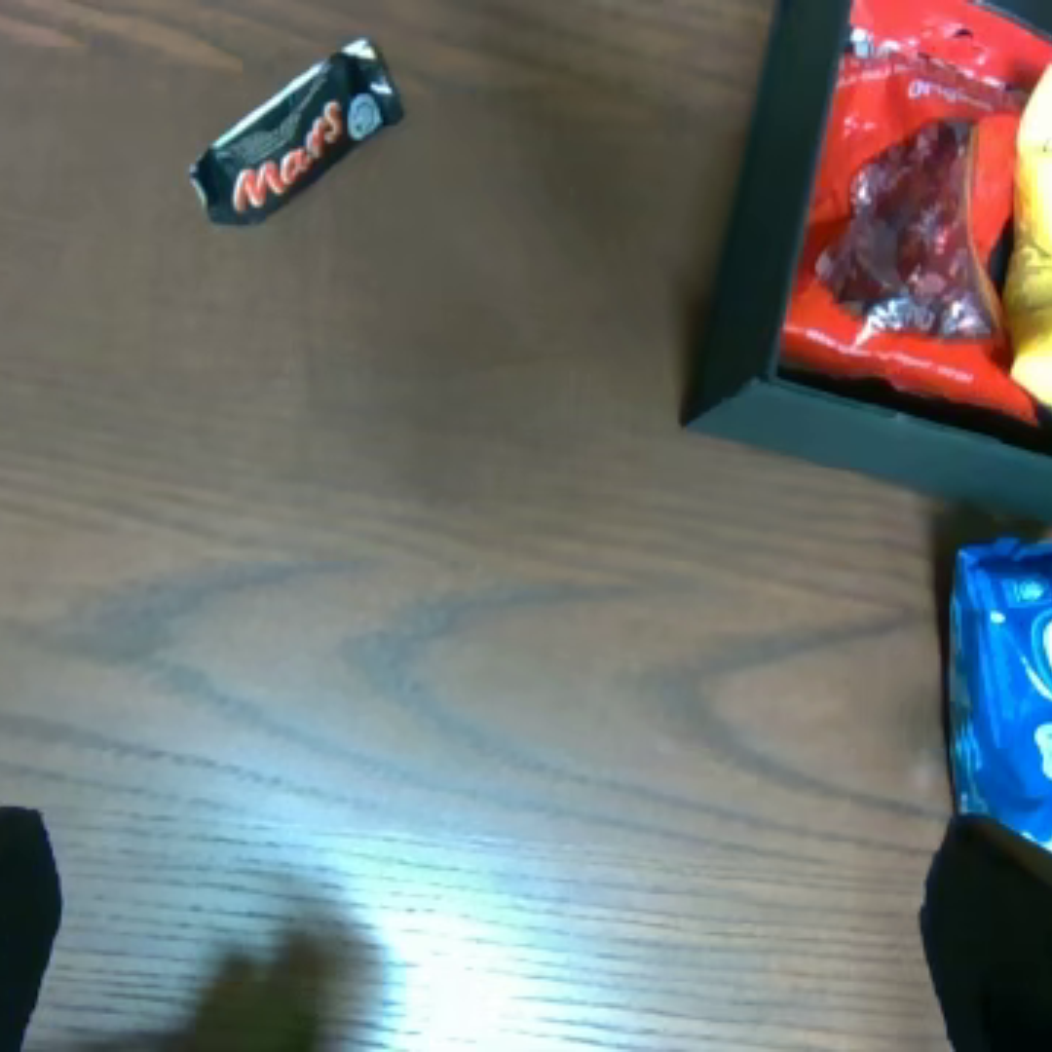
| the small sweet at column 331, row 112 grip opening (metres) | 0.031 |
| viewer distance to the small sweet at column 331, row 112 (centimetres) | 33.5 |
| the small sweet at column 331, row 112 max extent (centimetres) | 8.2 |
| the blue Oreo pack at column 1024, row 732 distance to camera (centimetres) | 32.3 |
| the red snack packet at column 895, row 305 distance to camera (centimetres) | 32.5 |
